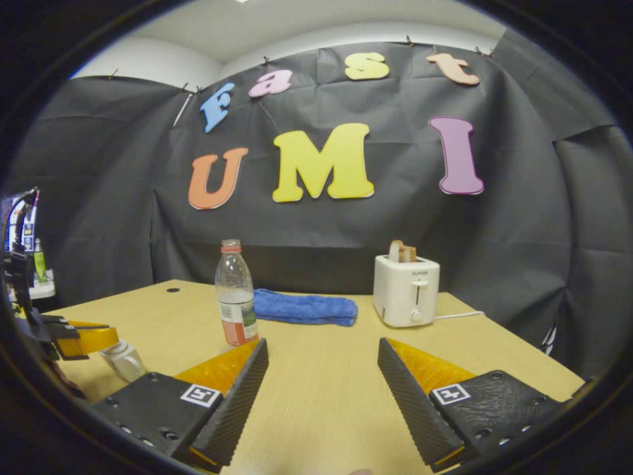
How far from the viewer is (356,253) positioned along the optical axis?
0.699 m

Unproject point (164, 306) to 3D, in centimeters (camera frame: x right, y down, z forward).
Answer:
(-47.8, 23.6, 53.8)

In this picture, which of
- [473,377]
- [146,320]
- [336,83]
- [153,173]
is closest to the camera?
[473,377]

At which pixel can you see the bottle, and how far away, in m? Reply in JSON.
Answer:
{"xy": [235, 295], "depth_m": 0.312}

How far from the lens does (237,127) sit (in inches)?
37.37

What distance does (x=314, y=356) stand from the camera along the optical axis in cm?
33.9

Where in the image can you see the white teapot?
[125, 360]

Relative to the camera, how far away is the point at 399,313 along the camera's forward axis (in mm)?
431

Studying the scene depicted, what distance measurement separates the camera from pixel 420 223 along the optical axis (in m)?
0.625

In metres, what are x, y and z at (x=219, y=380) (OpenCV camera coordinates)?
(-0.051, 0.083, 0.083)

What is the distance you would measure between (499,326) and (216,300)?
2.652 ft

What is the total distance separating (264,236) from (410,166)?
586 millimetres

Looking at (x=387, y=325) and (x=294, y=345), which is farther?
(x=387, y=325)

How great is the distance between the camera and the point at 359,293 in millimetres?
723

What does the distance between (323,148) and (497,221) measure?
2.225 ft

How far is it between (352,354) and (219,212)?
32.54 inches

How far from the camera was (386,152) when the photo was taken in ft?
2.189

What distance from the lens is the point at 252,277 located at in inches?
32.55

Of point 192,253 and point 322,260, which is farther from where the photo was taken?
point 192,253
